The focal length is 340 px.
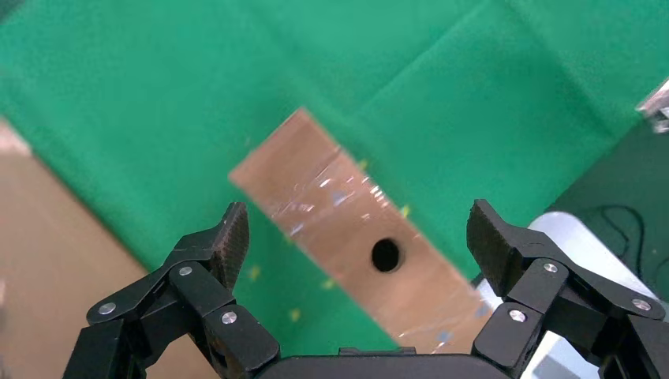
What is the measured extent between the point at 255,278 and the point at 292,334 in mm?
87

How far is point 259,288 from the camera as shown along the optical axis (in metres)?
0.419

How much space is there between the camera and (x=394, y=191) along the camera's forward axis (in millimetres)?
429

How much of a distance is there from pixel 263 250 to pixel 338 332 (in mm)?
145

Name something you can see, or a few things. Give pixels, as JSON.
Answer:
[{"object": "box", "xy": [330, 213]}]

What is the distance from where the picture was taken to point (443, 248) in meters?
0.448

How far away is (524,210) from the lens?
18.15 inches

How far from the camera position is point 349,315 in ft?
1.434

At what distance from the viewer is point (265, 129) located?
1.298 feet

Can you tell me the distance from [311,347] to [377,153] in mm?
258

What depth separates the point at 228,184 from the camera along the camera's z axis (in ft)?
1.305

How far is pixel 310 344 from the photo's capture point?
1.430 ft

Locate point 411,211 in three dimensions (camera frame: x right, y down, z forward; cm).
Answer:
(9.6, 2.2, 43.6)

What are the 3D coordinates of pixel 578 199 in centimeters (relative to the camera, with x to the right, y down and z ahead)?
(33.8, 0.8, 47.2)
